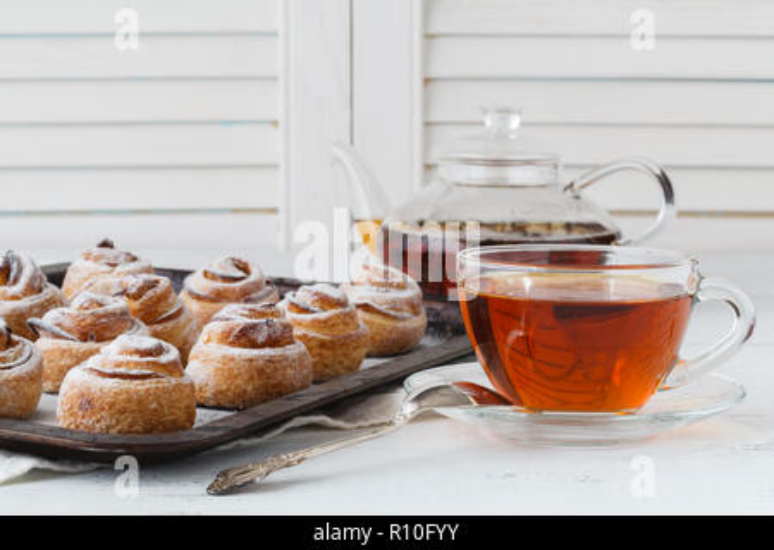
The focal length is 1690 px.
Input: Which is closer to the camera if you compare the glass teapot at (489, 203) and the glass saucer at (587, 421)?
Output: the glass saucer
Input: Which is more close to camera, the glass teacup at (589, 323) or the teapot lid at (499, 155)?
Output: the glass teacup
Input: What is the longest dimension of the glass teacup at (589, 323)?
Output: 12.3 centimeters
